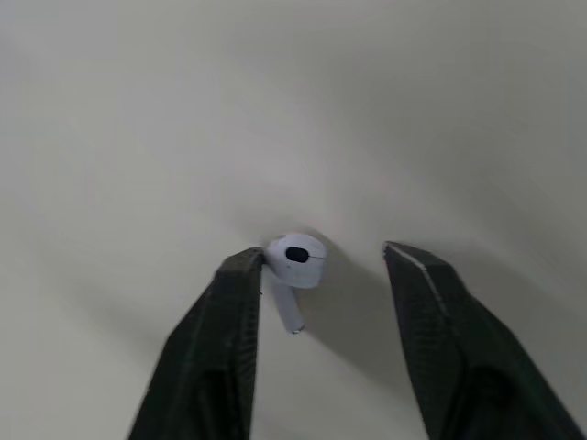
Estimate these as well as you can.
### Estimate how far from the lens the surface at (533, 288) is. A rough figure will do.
About 0.10 metres.

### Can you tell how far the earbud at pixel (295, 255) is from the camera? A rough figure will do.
About 0.11 metres.

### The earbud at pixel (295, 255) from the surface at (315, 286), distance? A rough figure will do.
About 0.01 metres.

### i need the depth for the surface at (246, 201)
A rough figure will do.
About 0.11 metres.

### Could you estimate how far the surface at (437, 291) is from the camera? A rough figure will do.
About 0.07 metres.

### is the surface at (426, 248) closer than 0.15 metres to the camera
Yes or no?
Yes.

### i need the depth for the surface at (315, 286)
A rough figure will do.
About 0.11 metres.

